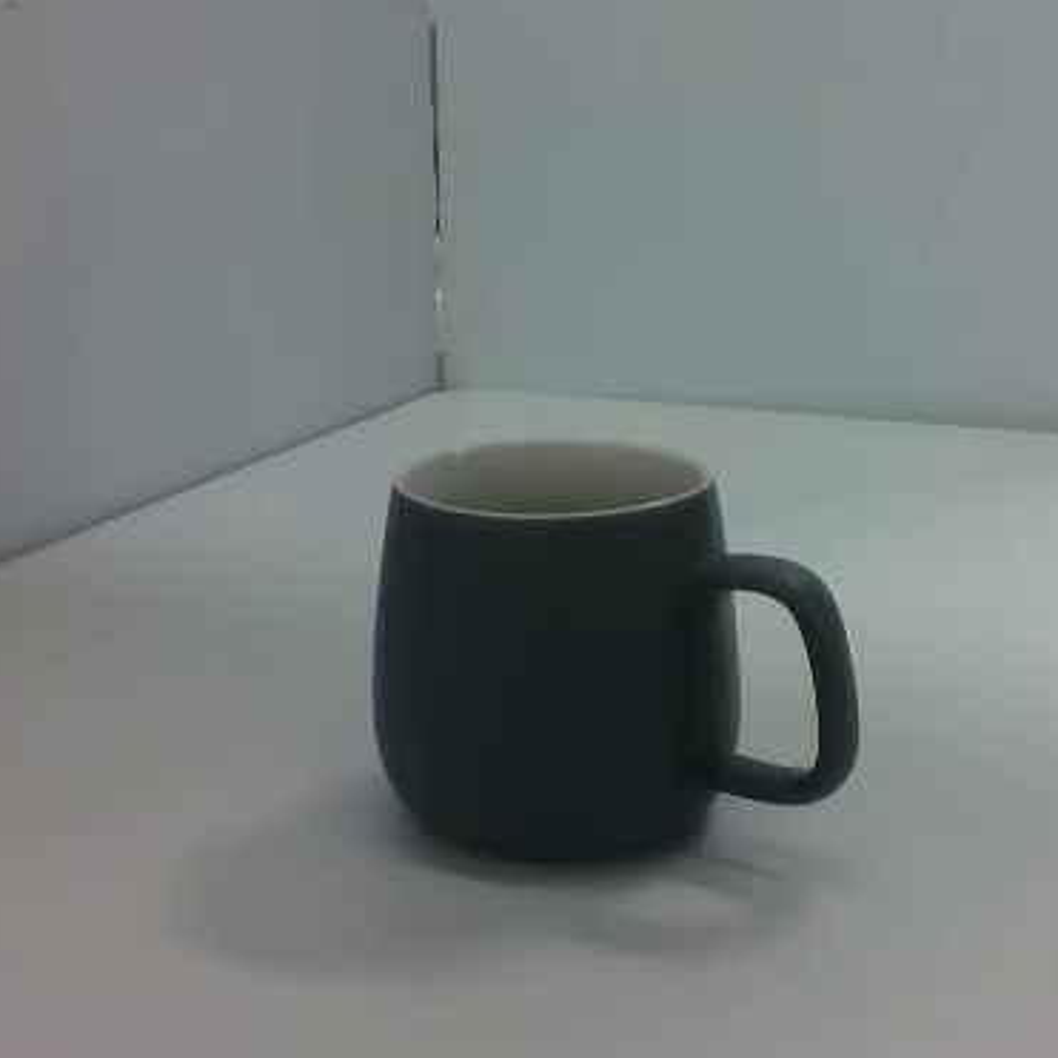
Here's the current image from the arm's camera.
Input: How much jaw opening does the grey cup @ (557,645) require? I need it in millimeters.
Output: 110 mm
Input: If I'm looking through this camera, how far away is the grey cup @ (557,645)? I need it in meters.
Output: 0.382 m
